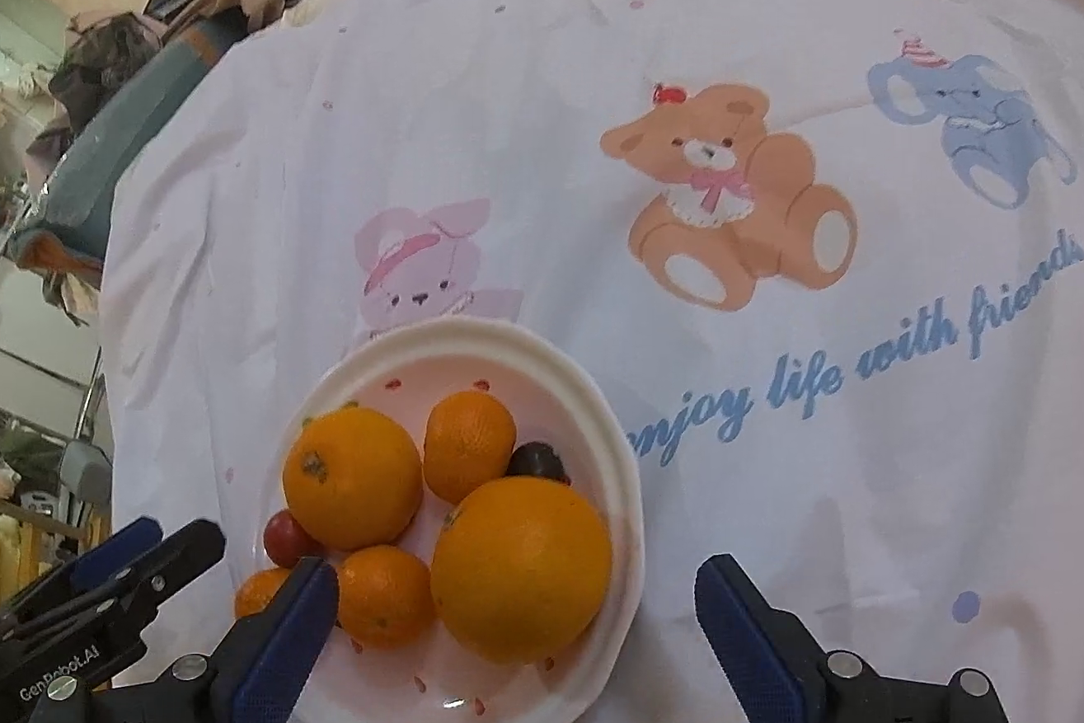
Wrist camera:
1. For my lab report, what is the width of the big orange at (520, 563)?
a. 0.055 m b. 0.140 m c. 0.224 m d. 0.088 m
a
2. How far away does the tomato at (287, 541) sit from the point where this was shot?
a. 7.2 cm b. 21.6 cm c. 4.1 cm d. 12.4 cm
b
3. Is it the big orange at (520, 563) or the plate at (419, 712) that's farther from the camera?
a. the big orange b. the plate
b
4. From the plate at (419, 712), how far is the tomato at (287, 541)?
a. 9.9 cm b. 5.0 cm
a
